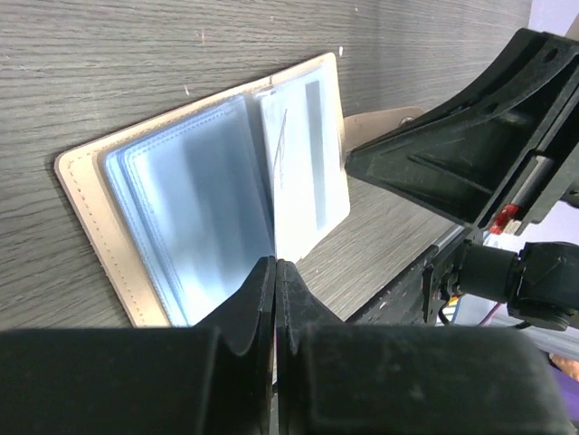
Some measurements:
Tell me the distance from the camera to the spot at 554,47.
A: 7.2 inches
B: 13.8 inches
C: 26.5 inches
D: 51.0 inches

A

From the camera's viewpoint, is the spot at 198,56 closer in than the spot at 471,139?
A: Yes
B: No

A

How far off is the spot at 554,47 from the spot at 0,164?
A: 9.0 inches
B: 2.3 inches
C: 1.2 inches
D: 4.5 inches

A

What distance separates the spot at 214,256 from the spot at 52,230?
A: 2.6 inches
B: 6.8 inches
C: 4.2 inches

A

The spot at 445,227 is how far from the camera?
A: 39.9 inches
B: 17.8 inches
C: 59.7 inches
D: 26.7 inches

B

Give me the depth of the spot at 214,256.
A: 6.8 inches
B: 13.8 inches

A

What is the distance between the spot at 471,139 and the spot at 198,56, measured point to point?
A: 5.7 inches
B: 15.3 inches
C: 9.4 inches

A

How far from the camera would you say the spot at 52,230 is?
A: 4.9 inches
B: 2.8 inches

A

